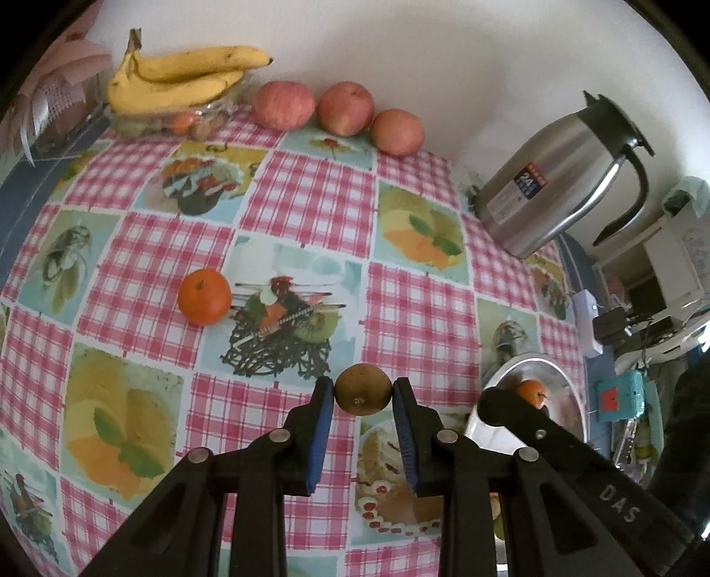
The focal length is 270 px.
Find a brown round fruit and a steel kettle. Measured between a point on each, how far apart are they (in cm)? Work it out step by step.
Brown round fruit: at (363, 389), depth ≈ 11.5 cm
Steel kettle: at (566, 169), depth ≈ 21.5 cm
Difference across the image ≈ 31.0 cm
Depth difference = 21.5 - 11.5 = 10.0 cm
Straight-line distance = √(difference across the image² + depth difference²) = √(31.0² + 10.0²) = 32.6 cm
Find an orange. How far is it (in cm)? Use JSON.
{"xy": [205, 293], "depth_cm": 15.4}
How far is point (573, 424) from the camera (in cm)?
24.1
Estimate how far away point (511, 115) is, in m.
0.286
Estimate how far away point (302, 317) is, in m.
0.204
